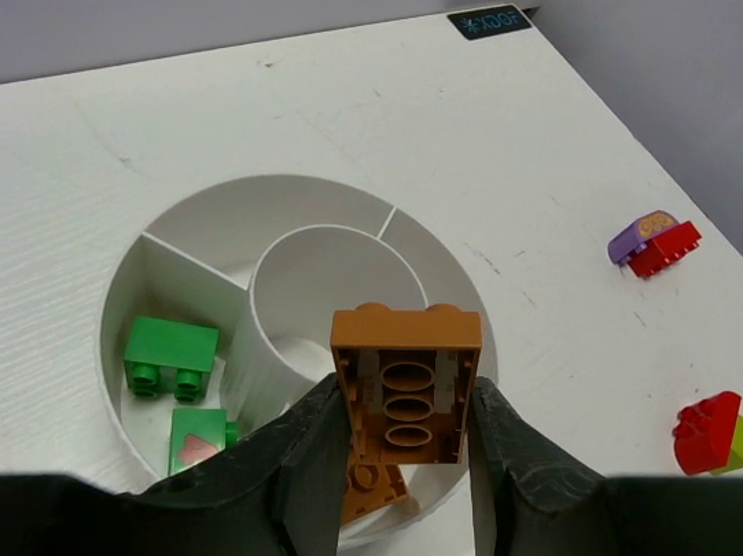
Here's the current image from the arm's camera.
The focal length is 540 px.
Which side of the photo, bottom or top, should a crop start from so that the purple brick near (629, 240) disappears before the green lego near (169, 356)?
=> Top
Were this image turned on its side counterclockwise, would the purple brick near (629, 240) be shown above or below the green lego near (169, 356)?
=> Above
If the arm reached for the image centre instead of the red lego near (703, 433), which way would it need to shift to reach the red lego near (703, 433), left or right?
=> Right
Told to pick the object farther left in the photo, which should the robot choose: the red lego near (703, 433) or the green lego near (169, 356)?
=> The green lego
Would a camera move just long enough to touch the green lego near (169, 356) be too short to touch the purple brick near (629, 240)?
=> Yes
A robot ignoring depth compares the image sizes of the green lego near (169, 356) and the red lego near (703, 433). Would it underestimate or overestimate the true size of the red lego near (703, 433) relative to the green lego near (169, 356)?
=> Underestimate
